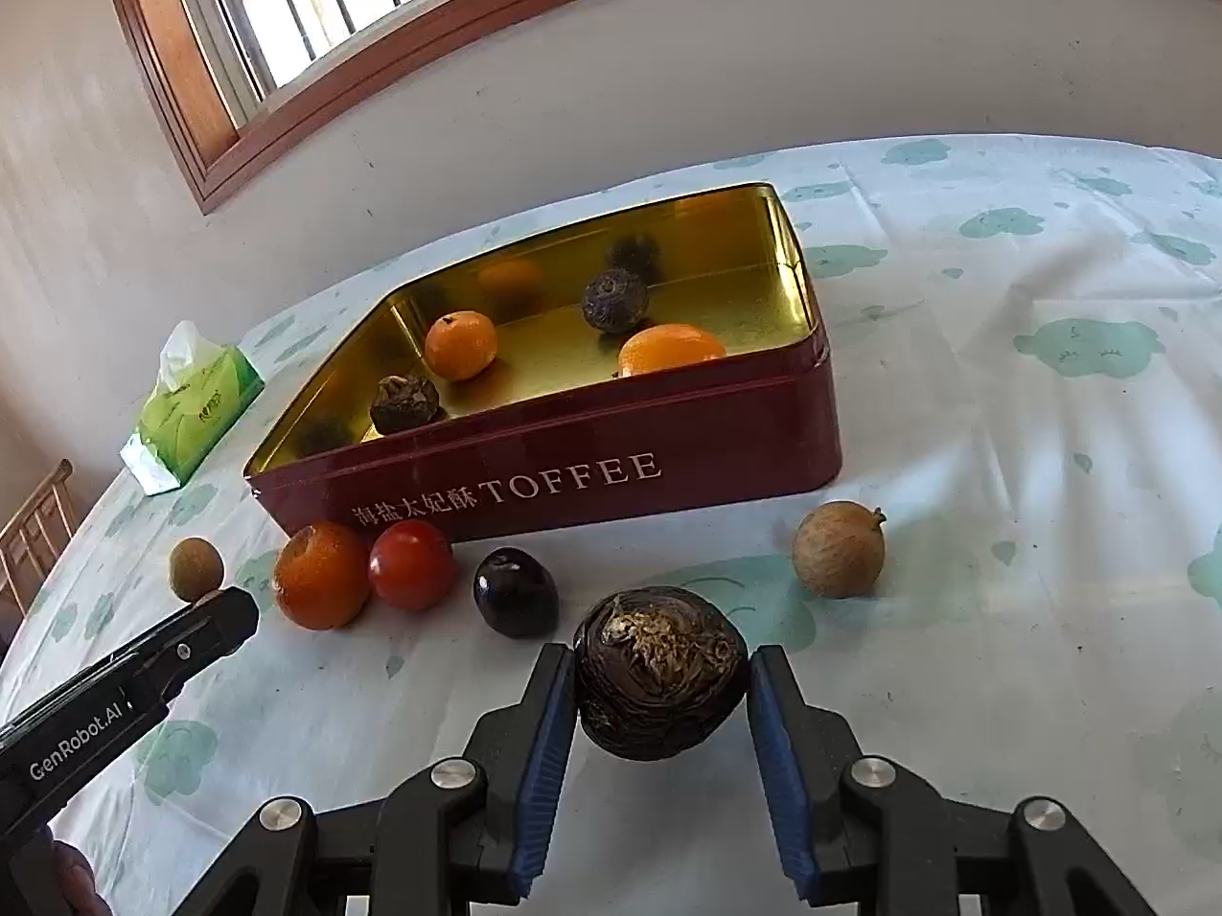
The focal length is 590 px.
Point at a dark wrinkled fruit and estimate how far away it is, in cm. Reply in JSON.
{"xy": [661, 683], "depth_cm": 11.1}
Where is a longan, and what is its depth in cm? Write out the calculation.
Pixel: (839, 549)
Edge pixels: (838, 500), (838, 598)
Size in pixels = 598 - 500 = 98 px
True size ≈ 2.5 cm
Distance from the camera = focal length * true size / size in pixels = 590 * 2.5 / 98 = 15.1 cm
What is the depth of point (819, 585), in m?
0.147
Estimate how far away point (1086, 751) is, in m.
0.103
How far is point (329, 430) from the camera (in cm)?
27.0
